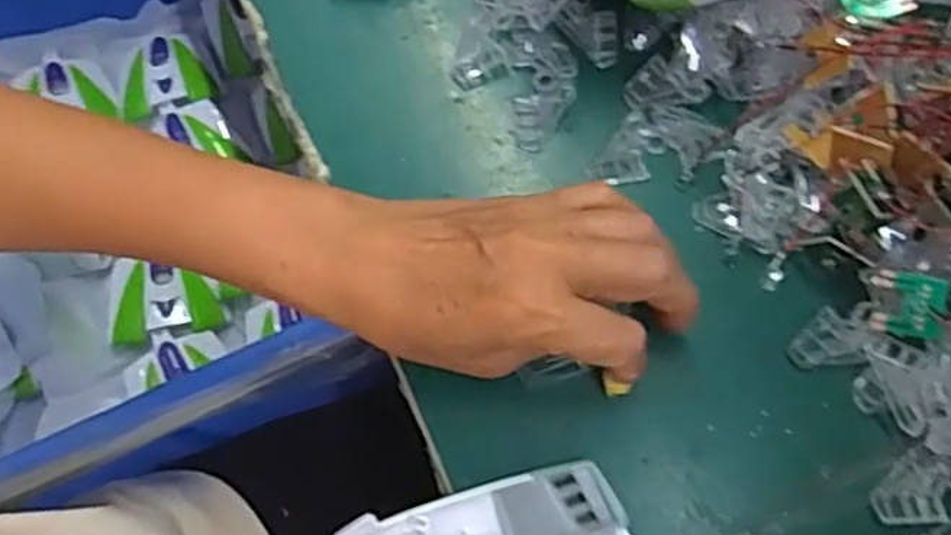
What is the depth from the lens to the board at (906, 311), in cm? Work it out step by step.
Opposite edges: (873, 286), (949, 286)
Real span parallel to the image plane ≈ 3.0 cm
Span in the image = 949 - 873 = 76 px
Focal length ≈ 820 px
Depth = focal length × real span / span in the image = 820 × 3.0 / 76 = 32.4 cm
